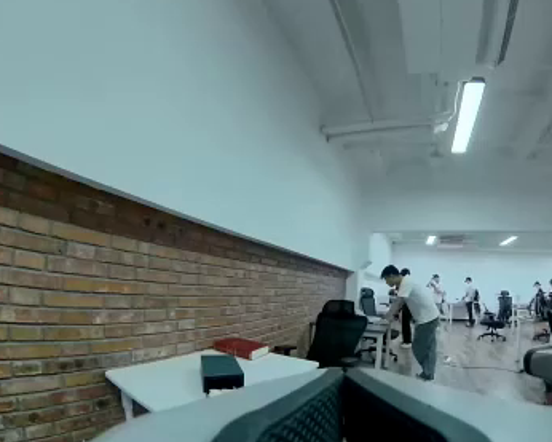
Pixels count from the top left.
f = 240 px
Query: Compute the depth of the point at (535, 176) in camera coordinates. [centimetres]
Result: Around 235.8 cm.
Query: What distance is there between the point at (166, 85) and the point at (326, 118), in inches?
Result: Estimated: 79.9 in.
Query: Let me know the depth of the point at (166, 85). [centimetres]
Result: Close to 99.9 cm.
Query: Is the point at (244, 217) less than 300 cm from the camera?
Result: Yes.
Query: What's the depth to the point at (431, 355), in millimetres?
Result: 2217 mm, roughly.
